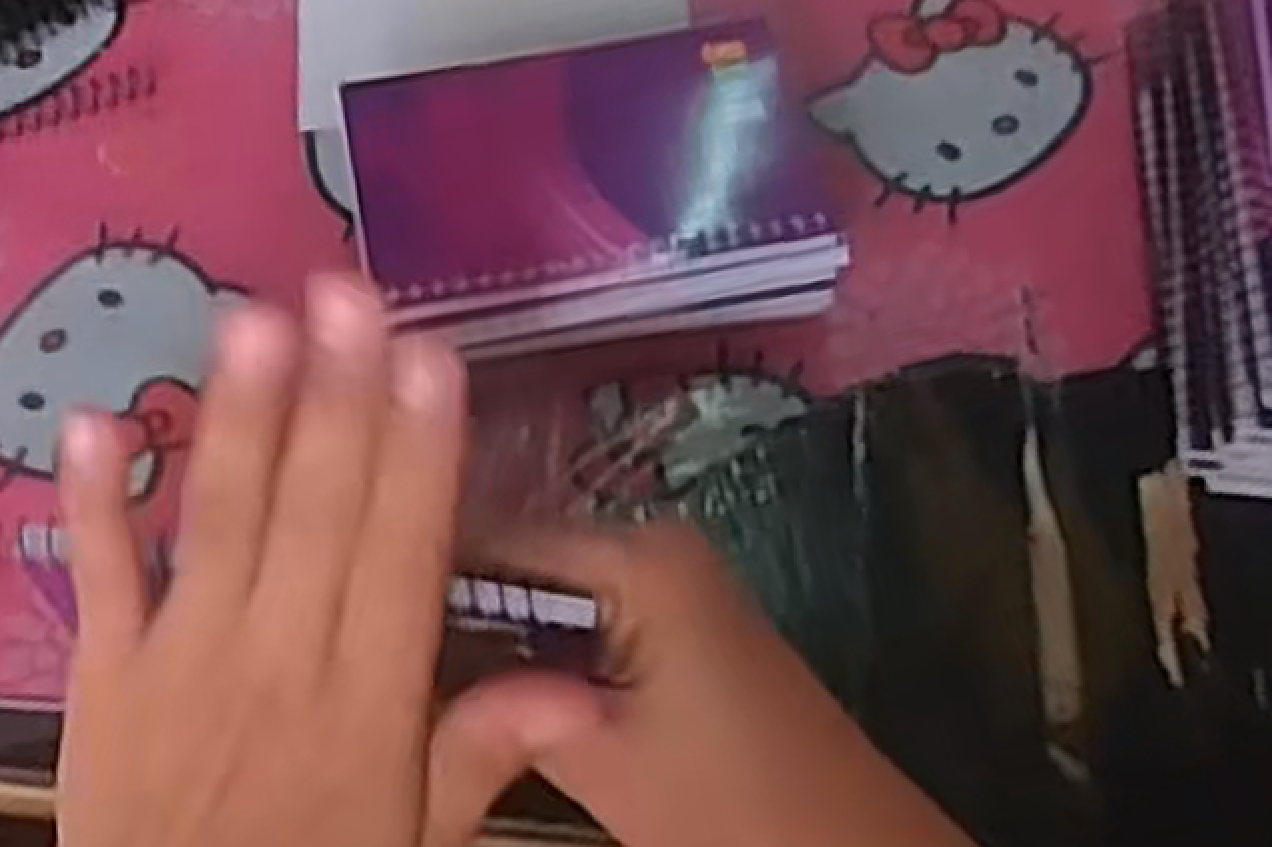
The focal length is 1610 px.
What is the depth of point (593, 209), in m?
0.445
